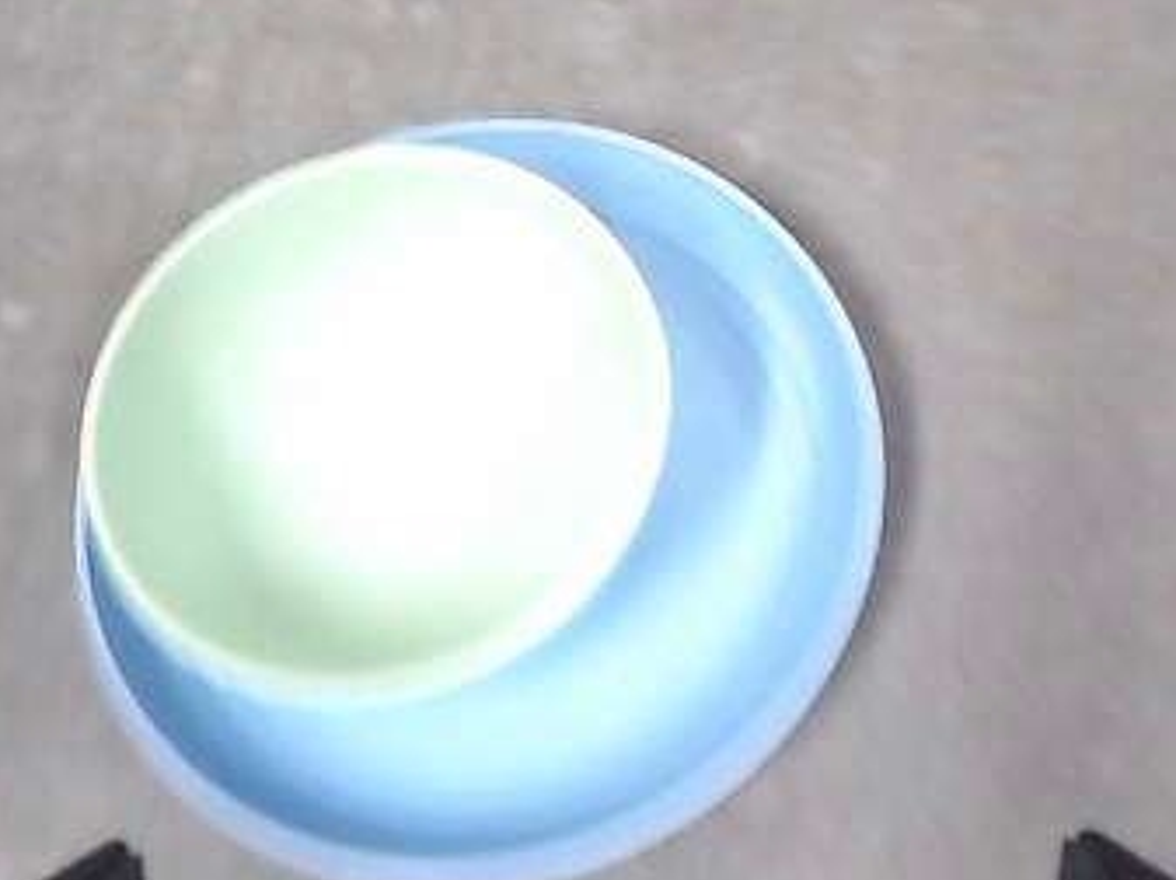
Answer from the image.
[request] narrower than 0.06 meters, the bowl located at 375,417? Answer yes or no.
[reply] no
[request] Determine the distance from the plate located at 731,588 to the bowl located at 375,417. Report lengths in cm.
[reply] 10.9
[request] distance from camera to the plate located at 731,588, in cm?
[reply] 38.9
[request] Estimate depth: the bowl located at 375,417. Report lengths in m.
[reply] 0.424
